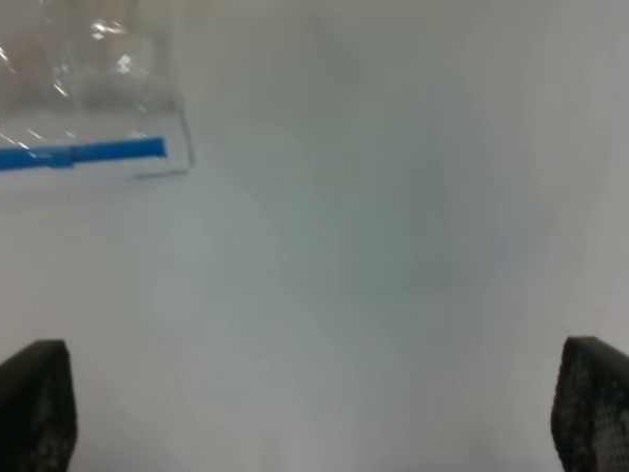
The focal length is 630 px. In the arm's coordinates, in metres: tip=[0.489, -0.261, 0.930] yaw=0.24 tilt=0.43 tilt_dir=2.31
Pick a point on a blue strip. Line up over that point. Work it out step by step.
Blue strip: at (61, 156)
Going straight down, the gripper lands at: (388, 275)
Offset right in the picture: about -0.165 m
Offset up in the picture: about 0.064 m
Picture right, in the arm's axes = (cos(yaw), sin(yaw)) = (cos(0.24), sin(0.24)) = (0.971, 0.238)
Picture up, in the arm's axes = (-sin(yaw), cos(yaw)) = (-0.238, 0.971)
Move = offset right * picture right + offset up * picture up = -0.165 * (0.971, 0.238) + 0.064 * (-0.238, 0.971) = (-0.175, 0.023) m
New position = tip + move = (0.489, -0.261) + (-0.175, 0.023) = (0.314, -0.238) m
Length of the move = sqrt((-0.175)^2 + 0.023^2) = 0.177 m
Lined up before the move (within 0.02 m)? 0.177 >= 0.02, so no
